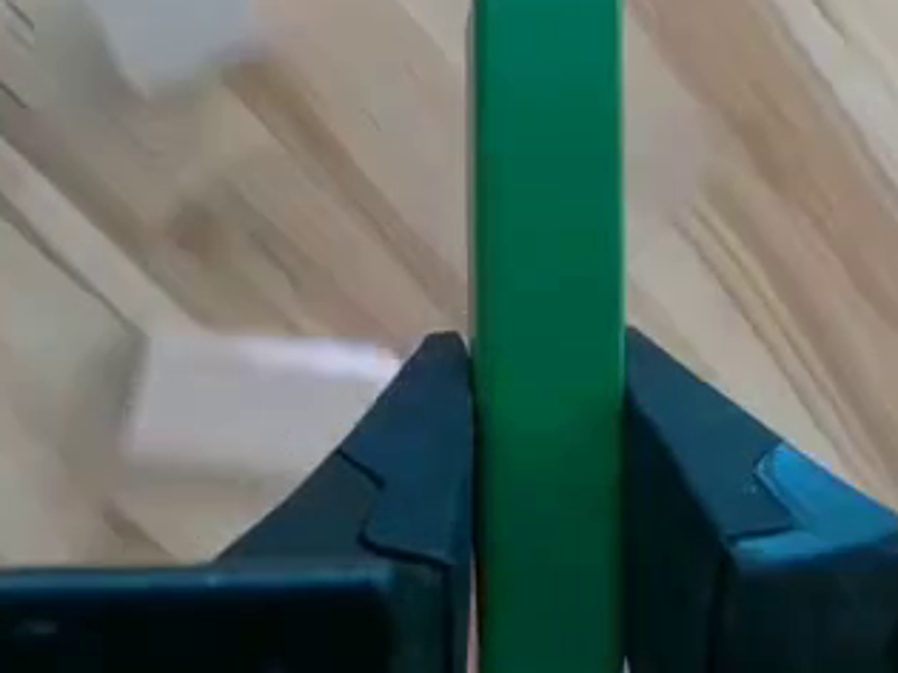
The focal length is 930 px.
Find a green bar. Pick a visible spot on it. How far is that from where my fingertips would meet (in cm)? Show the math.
Where the fingertips would meet: pixel (529, 373), depth ≈ 10.9 cm
Green bar: pixel (543, 183), depth ≈ 8.2 cm
Forward = object depth − fingertip depth = 8.2 − 10.9 = -2.7 cm
Right of the fingertips ≈ -0.1 cm
Down from the fingertips ≈ -2.1 cm
Distance = √(forward² + right² + down²) = √((-2.7)² + (-0.1)² + (-2.1)²) = 3.4 cm
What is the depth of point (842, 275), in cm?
26.5
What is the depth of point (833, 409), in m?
0.269
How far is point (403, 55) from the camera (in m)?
0.226
